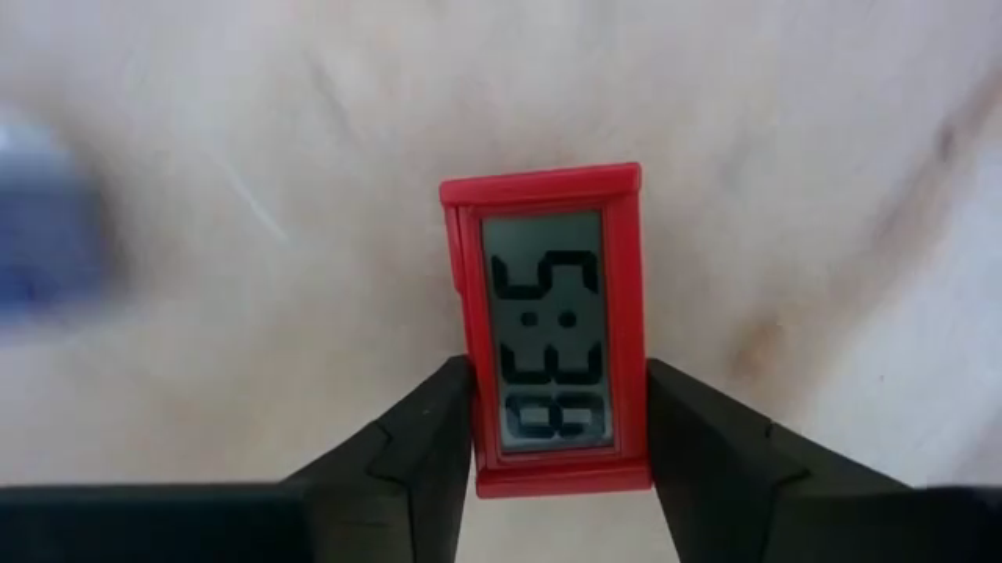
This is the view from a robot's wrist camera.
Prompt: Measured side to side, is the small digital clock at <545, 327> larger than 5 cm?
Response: nope

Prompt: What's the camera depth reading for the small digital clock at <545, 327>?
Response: 9.1 cm

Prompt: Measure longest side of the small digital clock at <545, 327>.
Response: 5.9 cm

